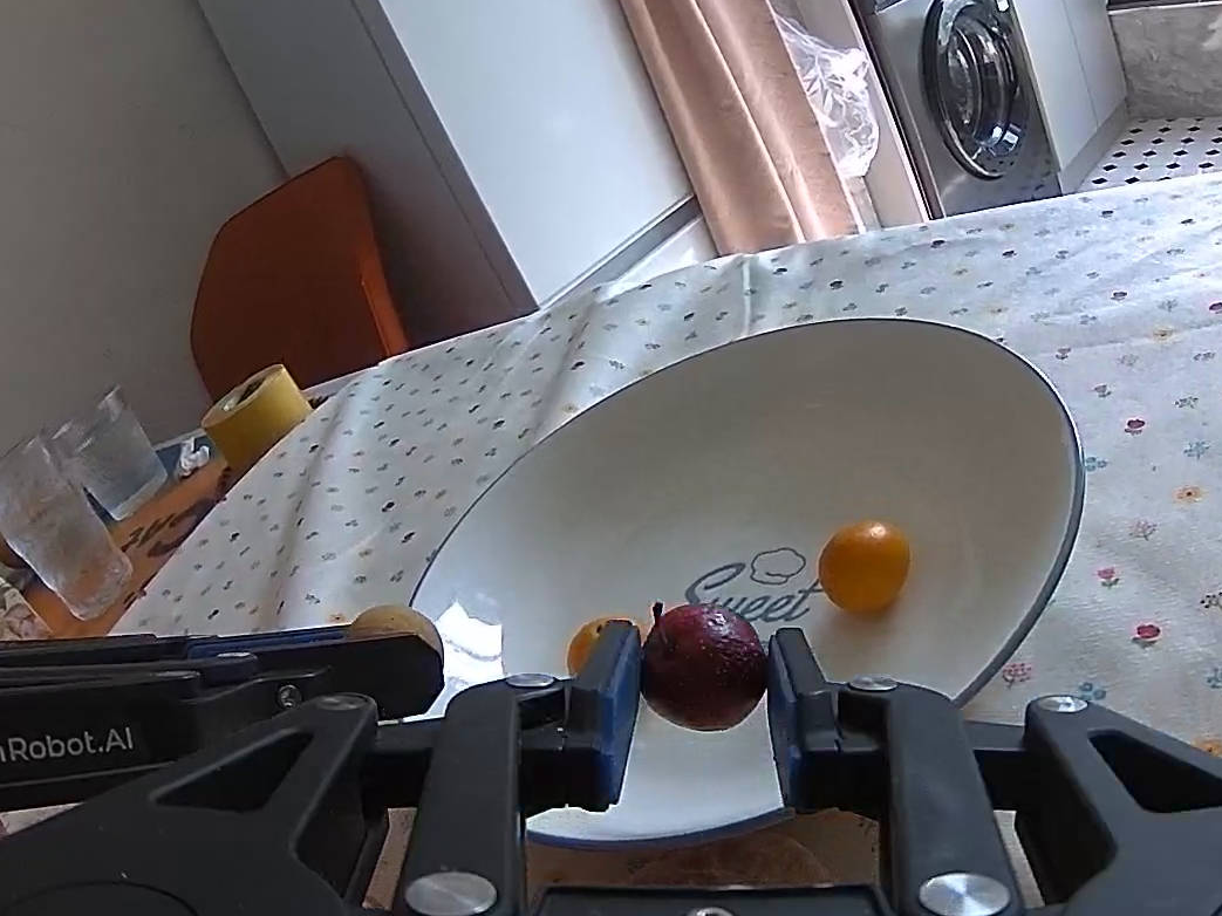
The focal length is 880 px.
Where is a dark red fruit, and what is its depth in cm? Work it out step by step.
Position in the image: (707, 662)
Opposite edges: (699, 730), (709, 606)
Span in pixels = sqrt((709 - 699)^2 + (730 - 606)^2) = 124 px
Real span ≈ 1.9 cm
Distance from the camera = focal length * real span / span in pixels = 880 * 1.9 / 124 = 13.5 cm
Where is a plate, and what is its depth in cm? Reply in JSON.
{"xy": [707, 482], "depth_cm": 30.3}
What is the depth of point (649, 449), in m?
0.314
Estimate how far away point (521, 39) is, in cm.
101.0
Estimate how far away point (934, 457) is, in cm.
25.7
